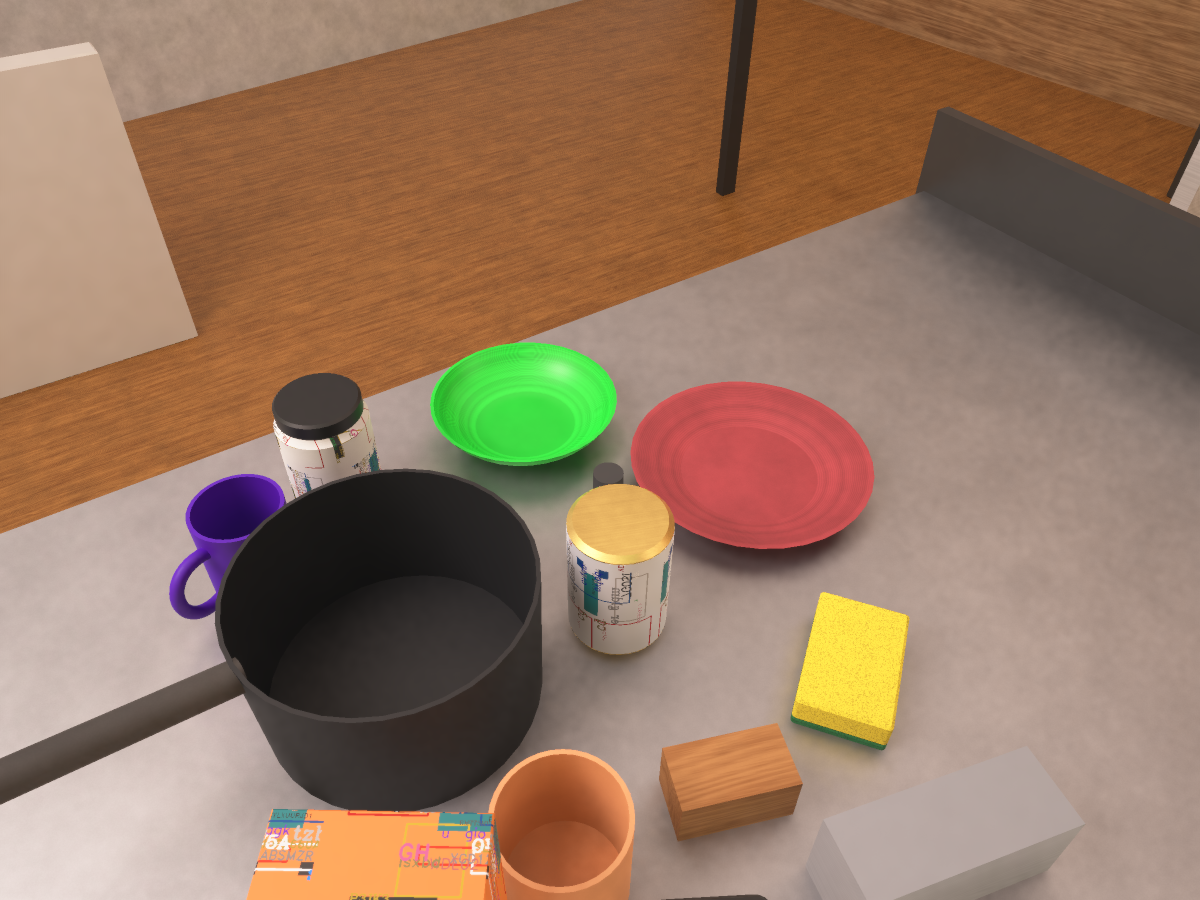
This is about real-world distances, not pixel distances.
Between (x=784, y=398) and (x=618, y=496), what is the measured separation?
28.6 cm

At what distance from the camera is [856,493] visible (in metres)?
0.772

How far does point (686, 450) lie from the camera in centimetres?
82.9

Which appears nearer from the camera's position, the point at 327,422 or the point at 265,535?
the point at 265,535

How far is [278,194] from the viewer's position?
2.850 m

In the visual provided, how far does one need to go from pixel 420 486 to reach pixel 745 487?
29.0 centimetres

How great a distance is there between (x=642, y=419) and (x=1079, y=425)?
1.350 ft

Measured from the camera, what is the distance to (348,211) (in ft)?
9.109

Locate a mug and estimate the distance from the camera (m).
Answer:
(564, 828), 0.575 m

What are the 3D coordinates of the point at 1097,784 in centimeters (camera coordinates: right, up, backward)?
(32.7, -22.0, -60.4)

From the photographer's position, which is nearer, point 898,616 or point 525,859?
point 525,859

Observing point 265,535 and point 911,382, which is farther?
point 911,382

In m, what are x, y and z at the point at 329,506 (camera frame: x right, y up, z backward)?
(-0.190, -0.040, -0.647)

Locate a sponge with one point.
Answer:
[852, 671]

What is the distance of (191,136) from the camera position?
3.144 m

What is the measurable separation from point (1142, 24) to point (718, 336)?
3.224 meters

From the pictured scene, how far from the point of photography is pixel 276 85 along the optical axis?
347.4cm

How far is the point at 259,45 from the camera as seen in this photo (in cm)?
339.0

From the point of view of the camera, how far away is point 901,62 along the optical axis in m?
3.709
